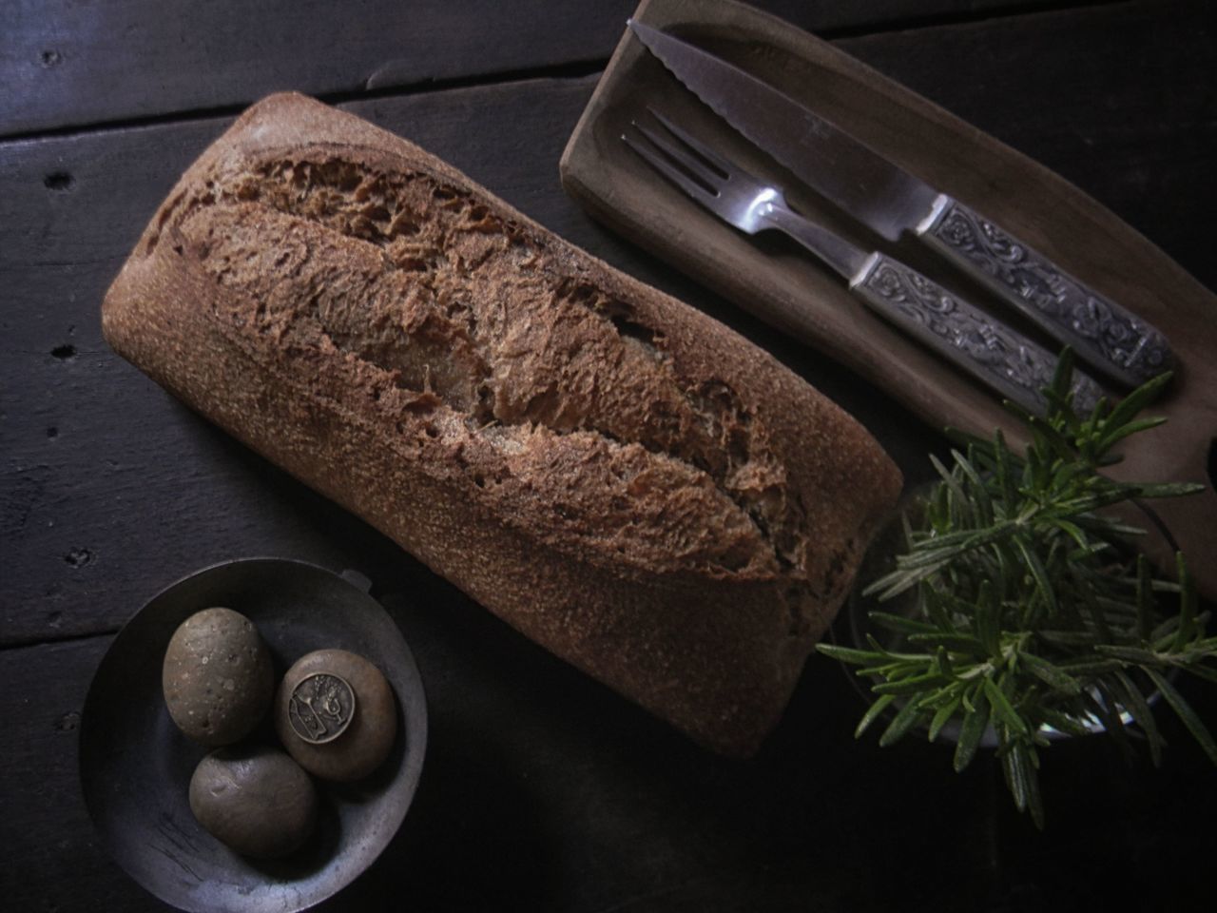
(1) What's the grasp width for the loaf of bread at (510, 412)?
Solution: 11.0 centimetres
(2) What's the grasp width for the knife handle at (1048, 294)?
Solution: 2.0 centimetres
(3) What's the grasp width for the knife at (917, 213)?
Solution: 2.2 centimetres
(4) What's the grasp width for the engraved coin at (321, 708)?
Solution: 2.3 centimetres
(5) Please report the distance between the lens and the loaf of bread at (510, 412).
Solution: 41.6 centimetres
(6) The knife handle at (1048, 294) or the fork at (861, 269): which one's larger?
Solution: the fork
